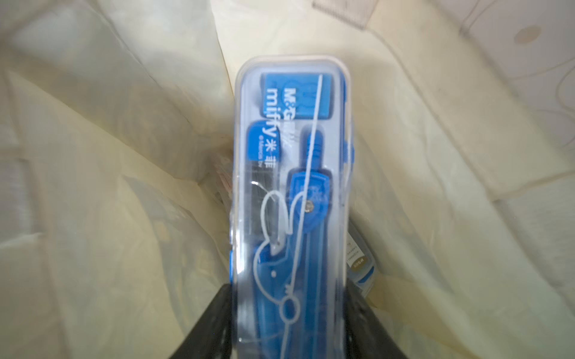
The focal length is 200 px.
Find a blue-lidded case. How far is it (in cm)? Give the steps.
Location: (294, 130)
Edge pixels: (232, 205), (348, 209)
Span in pixels = sqrt((348 - 232)^2 + (209 - 205)^2) = 116 px
Physical span ≈ 4.6 cm
Depth = focal length * physical span / span in pixels = 200 * 4.6 / 116 = 7.9 cm
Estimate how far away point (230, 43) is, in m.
0.156
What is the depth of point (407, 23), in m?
0.101
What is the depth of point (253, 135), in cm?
8.0
